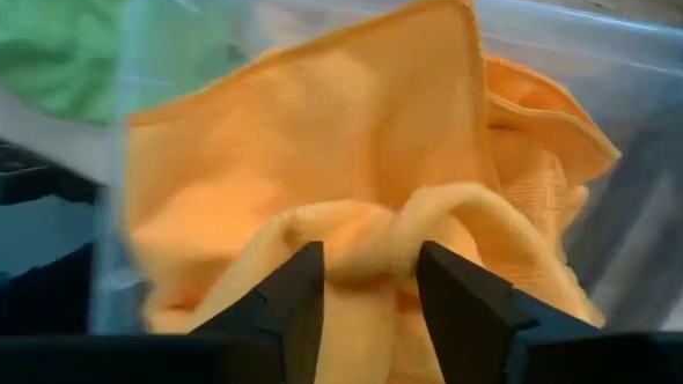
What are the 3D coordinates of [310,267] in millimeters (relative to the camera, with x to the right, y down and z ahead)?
(-7, 17, 85)

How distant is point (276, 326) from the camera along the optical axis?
60 millimetres

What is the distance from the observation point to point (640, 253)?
27.5cm

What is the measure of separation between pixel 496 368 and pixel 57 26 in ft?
1.157

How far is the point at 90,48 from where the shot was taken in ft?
0.886

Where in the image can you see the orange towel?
[368,261]

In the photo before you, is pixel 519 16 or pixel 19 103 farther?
pixel 19 103

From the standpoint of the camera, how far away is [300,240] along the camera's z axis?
4.57 inches

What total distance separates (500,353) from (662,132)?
29.1 cm

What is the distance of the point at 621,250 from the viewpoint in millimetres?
276

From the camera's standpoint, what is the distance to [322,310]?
0.094m

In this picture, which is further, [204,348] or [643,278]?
[643,278]

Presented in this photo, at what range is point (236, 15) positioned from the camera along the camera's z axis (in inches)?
10.98

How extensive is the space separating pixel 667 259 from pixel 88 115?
0.446 m

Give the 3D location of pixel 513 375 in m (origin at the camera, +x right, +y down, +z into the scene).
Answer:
(0.027, 0.029, 0.059)

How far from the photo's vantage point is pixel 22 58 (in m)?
0.265

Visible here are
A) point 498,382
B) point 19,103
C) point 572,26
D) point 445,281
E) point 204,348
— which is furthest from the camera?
point 19,103

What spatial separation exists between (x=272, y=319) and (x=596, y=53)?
30.4cm
